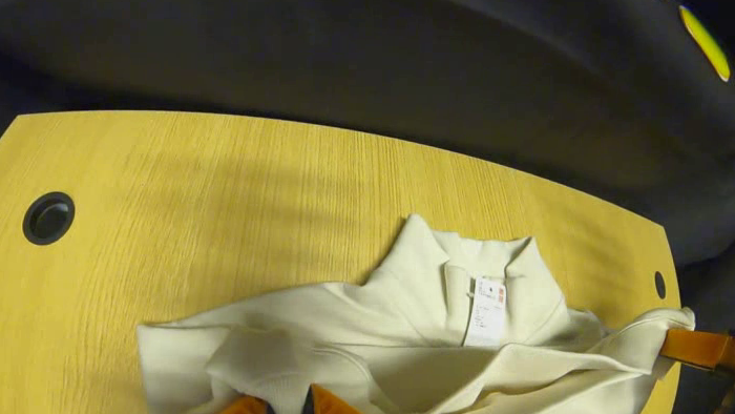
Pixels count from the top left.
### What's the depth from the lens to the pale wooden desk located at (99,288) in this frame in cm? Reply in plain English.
Depth: 19.6 cm.

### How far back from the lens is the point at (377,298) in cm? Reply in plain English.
The point at (377,298) sits about 23.1 cm away.

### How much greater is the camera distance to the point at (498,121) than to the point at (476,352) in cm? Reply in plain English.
The point at (498,121) is 5.3 cm farther back.

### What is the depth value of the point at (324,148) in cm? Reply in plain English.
Around 32.1 cm.

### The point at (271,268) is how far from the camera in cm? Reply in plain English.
Roughly 25.2 cm from the viewpoint.

